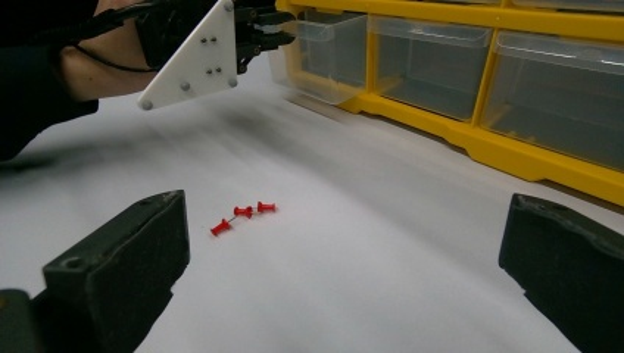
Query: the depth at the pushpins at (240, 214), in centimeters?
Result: The pushpins at (240, 214) has a depth from the camera of 25.2 cm.
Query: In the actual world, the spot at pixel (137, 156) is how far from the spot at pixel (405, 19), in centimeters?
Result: The Euclidean distance from the spot at pixel (137, 156) to the spot at pixel (405, 19) measures 29.9 cm.
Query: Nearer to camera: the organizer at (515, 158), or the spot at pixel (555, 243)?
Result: Depth-wise, of the organizer at (515, 158) and the spot at pixel (555, 243), the nearer is the spot at pixel (555, 243).
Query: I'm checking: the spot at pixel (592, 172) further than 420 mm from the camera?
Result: No
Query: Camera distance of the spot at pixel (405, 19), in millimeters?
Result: Looking through the camera, the spot at pixel (405, 19) is about 281 mm away.
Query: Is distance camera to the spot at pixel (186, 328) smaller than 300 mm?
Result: Yes
